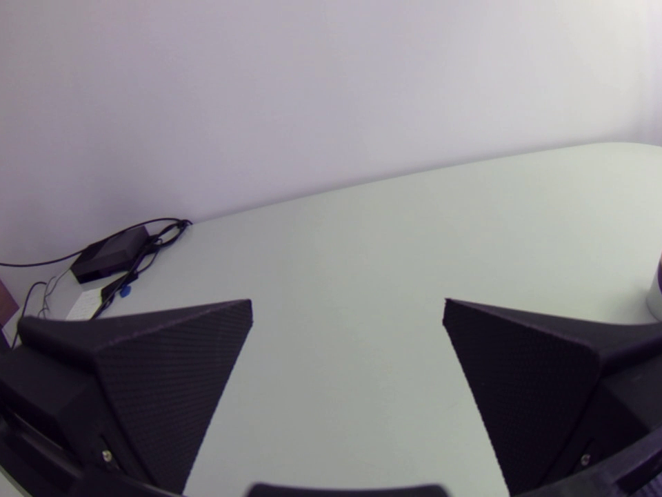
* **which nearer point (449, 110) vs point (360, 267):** point (360, 267)
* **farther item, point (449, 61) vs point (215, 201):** point (215, 201)
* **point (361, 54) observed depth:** 52.5 centimeters
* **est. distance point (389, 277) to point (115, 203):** 74.7 centimeters
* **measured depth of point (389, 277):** 42.1 centimeters
